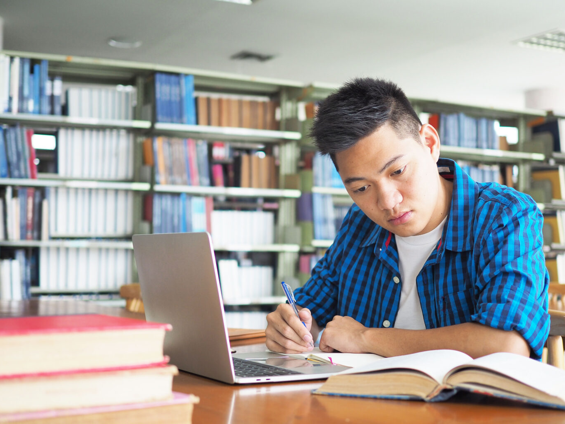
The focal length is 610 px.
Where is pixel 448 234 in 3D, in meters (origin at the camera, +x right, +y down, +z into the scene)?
(0.35, 0.05, 1.26)

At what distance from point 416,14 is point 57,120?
104 inches

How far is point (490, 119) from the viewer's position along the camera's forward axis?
4.92 m

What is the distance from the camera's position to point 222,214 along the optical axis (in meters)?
3.99

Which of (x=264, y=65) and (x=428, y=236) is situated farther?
(x=264, y=65)

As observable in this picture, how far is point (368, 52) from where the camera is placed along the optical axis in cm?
543

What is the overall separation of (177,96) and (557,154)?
3.11 metres

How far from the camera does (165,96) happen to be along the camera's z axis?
3.82 metres

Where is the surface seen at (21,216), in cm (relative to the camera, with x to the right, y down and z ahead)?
(-151, 3, 356)

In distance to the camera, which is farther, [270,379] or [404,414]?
[270,379]

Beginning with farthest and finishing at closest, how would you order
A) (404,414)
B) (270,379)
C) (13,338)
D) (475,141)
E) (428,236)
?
(475,141), (428,236), (270,379), (404,414), (13,338)

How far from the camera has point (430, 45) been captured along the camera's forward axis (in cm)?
521

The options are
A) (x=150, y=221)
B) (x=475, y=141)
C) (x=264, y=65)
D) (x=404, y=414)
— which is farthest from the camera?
(x=264, y=65)

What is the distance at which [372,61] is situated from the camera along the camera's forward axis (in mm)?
5712

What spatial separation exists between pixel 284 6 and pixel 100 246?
6.93ft

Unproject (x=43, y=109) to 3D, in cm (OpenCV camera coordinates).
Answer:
(-141, -60, 362)

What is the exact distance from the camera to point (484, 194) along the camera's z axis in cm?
128

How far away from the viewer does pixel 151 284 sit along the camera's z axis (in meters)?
1.01

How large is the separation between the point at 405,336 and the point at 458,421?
427 millimetres

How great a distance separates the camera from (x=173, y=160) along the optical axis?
151 inches

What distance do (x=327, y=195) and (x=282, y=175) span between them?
357mm

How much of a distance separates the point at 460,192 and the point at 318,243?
2.81m

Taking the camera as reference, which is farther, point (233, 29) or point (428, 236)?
point (233, 29)
